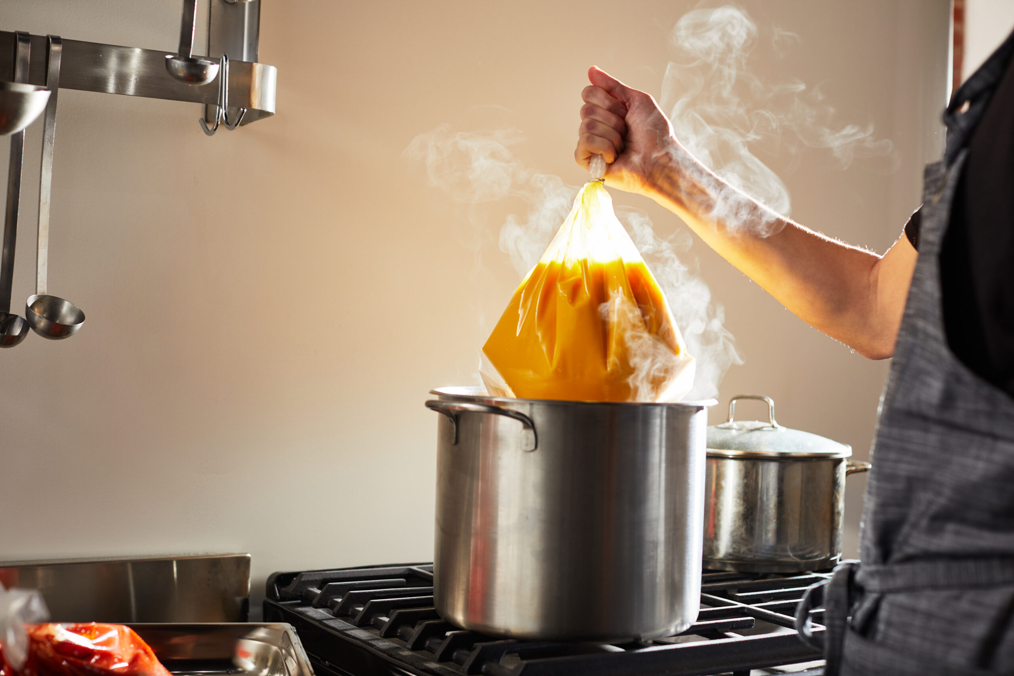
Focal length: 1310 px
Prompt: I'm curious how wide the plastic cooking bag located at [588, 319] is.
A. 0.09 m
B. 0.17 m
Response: B

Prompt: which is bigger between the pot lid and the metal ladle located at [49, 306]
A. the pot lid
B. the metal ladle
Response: B

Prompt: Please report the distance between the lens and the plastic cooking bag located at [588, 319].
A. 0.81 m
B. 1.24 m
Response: B

